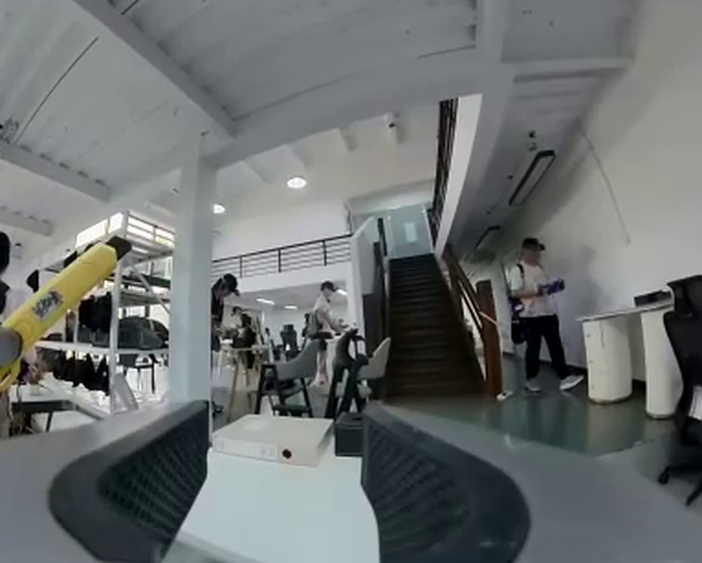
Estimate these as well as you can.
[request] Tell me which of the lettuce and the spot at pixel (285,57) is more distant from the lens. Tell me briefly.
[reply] I can't see the lettuce here.
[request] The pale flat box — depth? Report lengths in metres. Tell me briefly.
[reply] Estimated at 0.68 meters.
